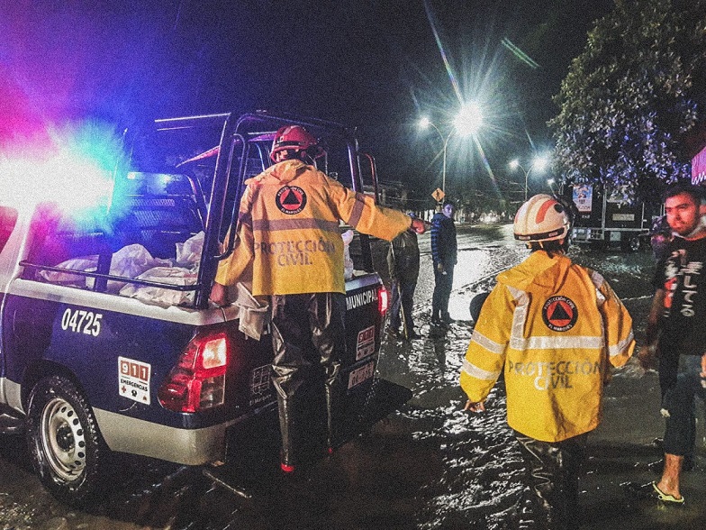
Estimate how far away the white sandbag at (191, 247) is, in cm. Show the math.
Opposite edges: (192, 236), (191, 268)
Actual span ≈ 25.9 cm
Span in pixels = √((192 - 191)² + (268 - 236)²) = 32 px
Focal length ≈ 510 px
Distance = focal length × actual span / span in pixels = 510 × 25.9 / 32 = 412.8 cm
